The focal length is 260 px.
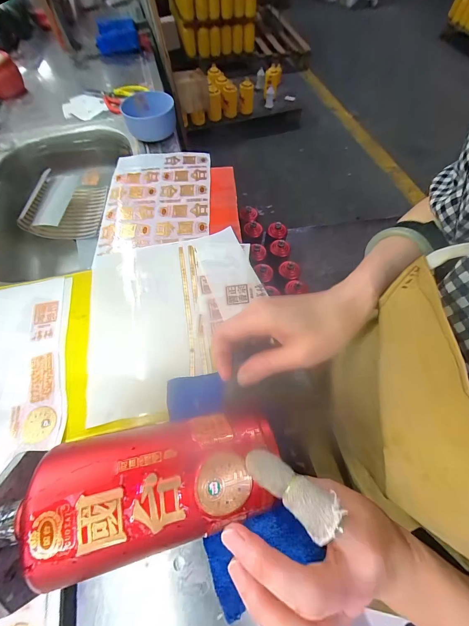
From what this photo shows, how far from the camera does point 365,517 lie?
0.19m

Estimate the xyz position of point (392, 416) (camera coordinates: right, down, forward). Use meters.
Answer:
(0.116, 0.076, 0.193)

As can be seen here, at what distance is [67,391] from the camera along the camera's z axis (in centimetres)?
33.2

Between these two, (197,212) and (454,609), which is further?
(197,212)

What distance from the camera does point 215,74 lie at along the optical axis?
80.41 inches

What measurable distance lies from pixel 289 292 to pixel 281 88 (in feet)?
7.37

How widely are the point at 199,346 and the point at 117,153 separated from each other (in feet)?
1.84

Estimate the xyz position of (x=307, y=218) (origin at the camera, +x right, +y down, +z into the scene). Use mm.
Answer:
(477, -613, 1701)

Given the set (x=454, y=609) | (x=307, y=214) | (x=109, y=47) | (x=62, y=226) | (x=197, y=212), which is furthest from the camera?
(x=307, y=214)

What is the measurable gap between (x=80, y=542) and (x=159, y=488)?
49 mm

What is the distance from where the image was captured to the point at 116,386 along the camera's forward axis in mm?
346

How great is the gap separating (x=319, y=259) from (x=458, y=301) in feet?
3.66

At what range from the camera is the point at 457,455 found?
0.14 metres

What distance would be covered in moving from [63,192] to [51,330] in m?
0.48

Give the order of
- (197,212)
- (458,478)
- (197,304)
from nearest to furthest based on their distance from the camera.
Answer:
(458,478) → (197,304) → (197,212)

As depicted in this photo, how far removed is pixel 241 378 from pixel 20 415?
28.4 centimetres

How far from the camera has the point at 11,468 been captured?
0.21 m

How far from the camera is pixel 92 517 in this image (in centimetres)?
16.0

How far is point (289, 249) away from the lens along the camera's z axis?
1.02 metres

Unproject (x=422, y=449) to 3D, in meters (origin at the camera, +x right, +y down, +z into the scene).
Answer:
(0.116, 0.084, 0.163)

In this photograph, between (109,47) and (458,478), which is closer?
(458,478)

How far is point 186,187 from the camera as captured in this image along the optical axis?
495mm

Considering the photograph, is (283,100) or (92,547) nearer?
(92,547)
